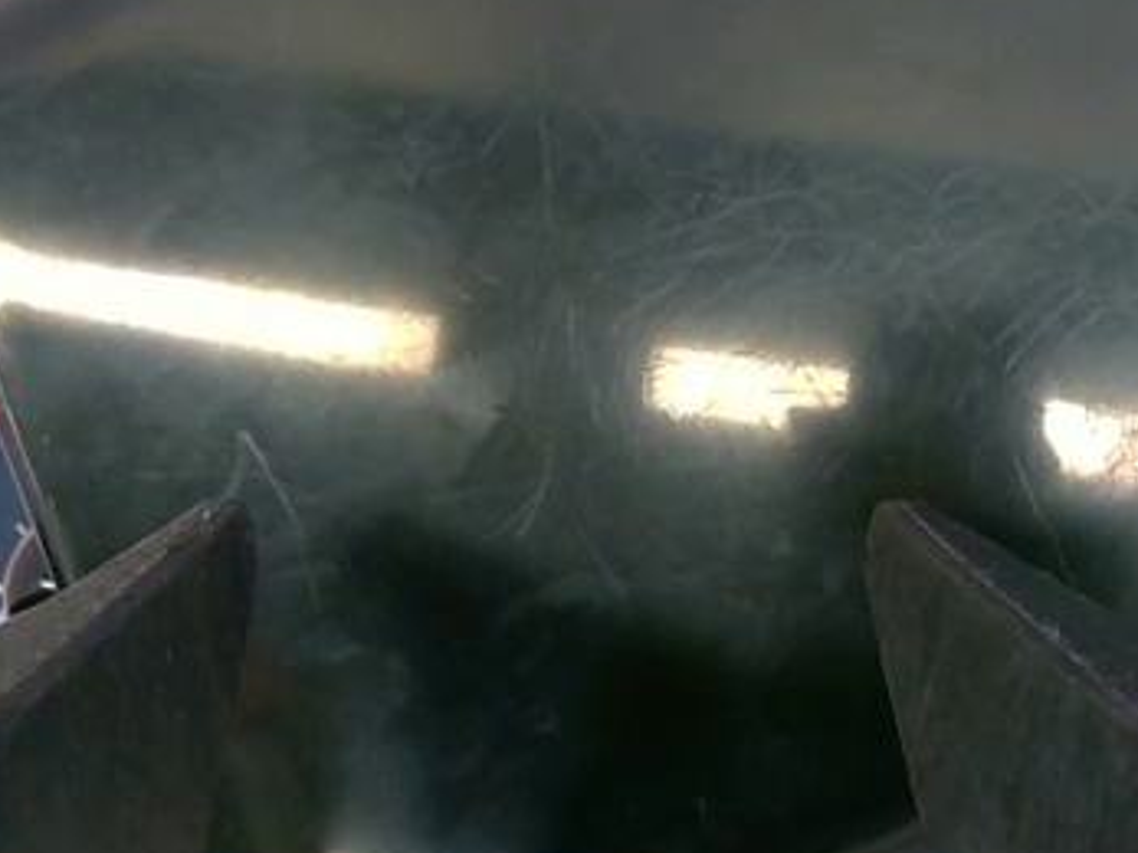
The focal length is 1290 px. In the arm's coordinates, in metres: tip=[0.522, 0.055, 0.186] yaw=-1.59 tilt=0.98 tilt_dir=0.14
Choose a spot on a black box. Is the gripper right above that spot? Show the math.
Black box: pixel (759, 129)
Where the gripper would land: (586, 531)
Offset right in the picture: about 0.023 m
Offset up in the picture: about 0.049 m
Picture right, in the arm's axes = (cos(yaw), sin(yaw)) = (cos(-1.59), sin(-1.59)) = (-0.019, -1.000)
Picture up, in the arm's axes = (-sin(yaw), cos(yaw)) = (1.000, -0.019)
Move = offset right * picture right + offset up * picture up = 0.023 * (-0.019, -1.000) + 0.049 * (1.000, -0.019) = (0.049, -0.024) m
Goal = tip + move = (0.522, 0.055) + (0.049, -0.024) = (0.571, 0.031) m
Distance to move = sqrt(0.049^2 + (-0.024)^2) = 0.055 m
Lined up (within 0.02 m)? 0.055 >= 0.02, so no
